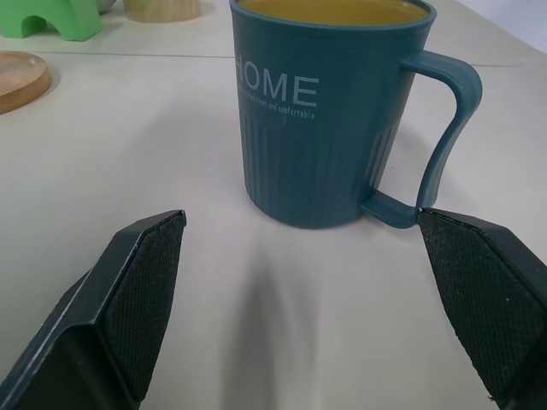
[request] Along the viewing direction, how far away is pixel [225, 177] in centimeters?
[reply] about 19.0 centimeters
[request] Range to pixel [493, 383] in centimeters?
[reply] about 6.7 centimeters
[request] distance camera pixel [302, 398]
Answer in centimeters.
[reply] about 10.8 centimeters
[request] I want to know how far pixel [252, 137] is from the camera. Answer in centimeters.
[reply] about 14.3 centimeters
[request] Quick one: depth of pixel [279, 196] in centimeters?
[reply] about 15.3 centimeters
[request] Roughly how far is pixel [519, 322] from pixel [225, 177] in the actual scene in centimeters?
[reply] about 15.1 centimeters
